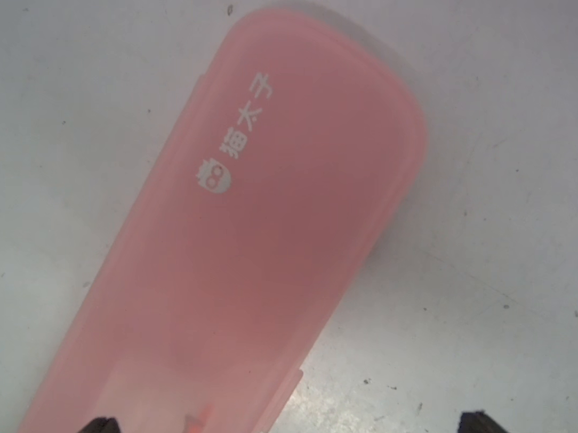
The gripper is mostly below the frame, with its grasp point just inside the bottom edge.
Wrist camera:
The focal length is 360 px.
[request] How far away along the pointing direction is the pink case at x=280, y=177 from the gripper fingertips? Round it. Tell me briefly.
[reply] I'd say 6 cm.
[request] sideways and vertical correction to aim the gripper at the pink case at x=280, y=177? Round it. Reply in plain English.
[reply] 0 cm to the right and 5 cm up in the tool frame.
